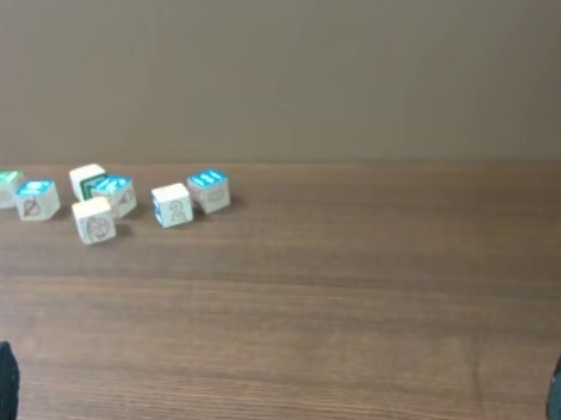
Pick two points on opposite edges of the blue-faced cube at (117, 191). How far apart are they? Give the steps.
Real size: about 4.2 cm
Edges: (104, 178), (134, 208)
Size in the image = sqrt((134 - 104)^2 + (208 - 178)^2) = 42 px
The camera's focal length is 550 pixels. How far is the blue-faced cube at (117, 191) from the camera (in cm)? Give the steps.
Depth = focal length * real size / size in the image = 550 * 4.2 / 42 = 55.0 cm
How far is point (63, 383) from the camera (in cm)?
35.1
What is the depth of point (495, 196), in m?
0.536
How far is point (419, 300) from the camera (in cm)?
40.2
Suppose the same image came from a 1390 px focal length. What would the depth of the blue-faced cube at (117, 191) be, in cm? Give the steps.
Depth = focal length * real size / size in the image = 1390 * 4.2 / 42 = 139.0 cm
